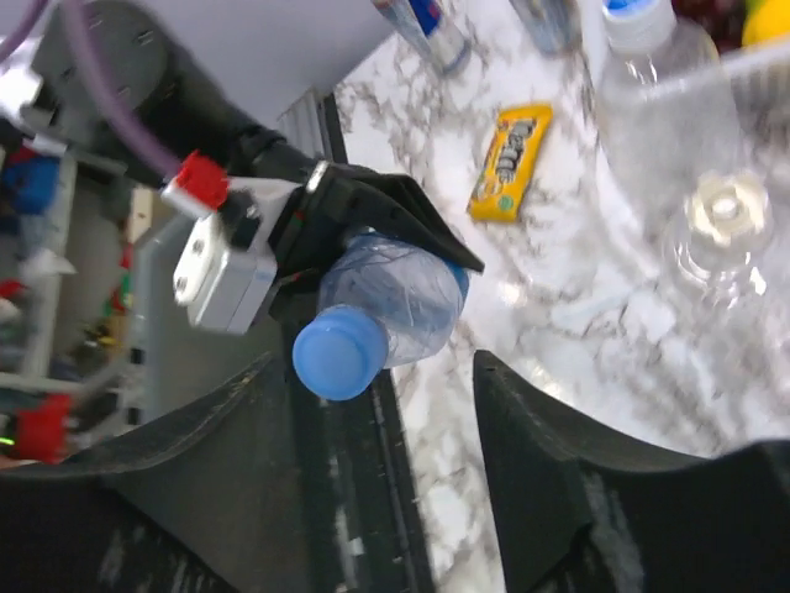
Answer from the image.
<question>Which direction, left or right, is a sideways-moving arm going if it passes over the bottle @ 390,299 before the pale whitish cap @ 640,25?</question>
<answer>right</answer>
<question>Seen from the camera, which direction should I sweep my arm to get from the pale whitish cap @ 640,25 over to the bottle @ 390,299: right or left?</question>
<answer>left</answer>
